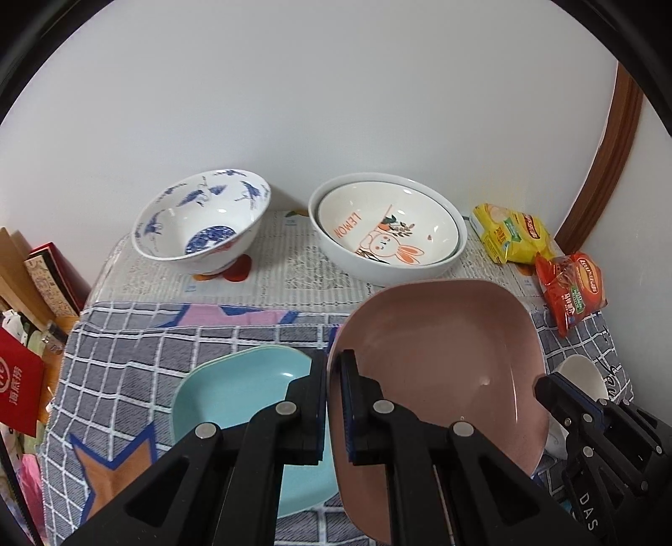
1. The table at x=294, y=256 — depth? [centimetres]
about 33.2 centimetres
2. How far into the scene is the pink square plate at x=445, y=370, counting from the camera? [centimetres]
about 14.4 centimetres
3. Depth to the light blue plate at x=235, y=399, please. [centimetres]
about 20.8 centimetres
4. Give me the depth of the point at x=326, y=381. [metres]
about 0.104 metres
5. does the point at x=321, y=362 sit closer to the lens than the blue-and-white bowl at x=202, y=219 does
yes
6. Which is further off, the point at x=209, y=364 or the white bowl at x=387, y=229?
the white bowl at x=387, y=229
